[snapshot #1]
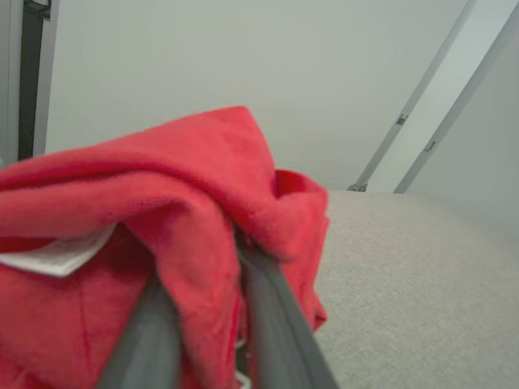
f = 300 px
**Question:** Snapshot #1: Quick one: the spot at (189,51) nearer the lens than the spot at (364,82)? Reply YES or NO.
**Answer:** YES

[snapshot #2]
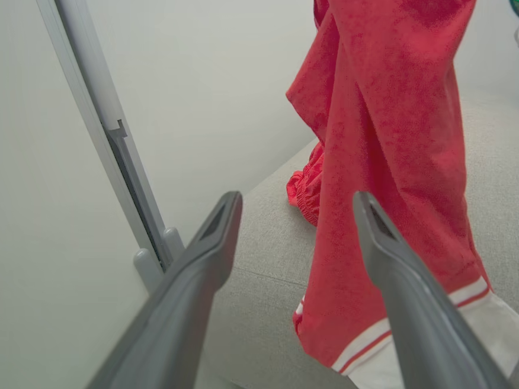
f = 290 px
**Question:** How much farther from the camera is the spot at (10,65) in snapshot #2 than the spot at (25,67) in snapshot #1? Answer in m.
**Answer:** 0.062

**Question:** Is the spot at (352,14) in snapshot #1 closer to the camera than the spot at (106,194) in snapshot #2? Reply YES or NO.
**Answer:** NO

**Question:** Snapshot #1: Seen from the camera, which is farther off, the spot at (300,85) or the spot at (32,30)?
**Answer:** spot at (300,85)

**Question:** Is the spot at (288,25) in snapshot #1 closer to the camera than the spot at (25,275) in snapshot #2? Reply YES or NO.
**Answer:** NO

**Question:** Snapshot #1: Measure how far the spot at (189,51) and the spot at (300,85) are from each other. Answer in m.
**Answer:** 0.307

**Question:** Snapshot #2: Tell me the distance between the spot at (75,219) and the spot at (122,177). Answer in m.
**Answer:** 0.111

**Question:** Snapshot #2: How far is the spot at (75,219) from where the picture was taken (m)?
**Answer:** 0.542

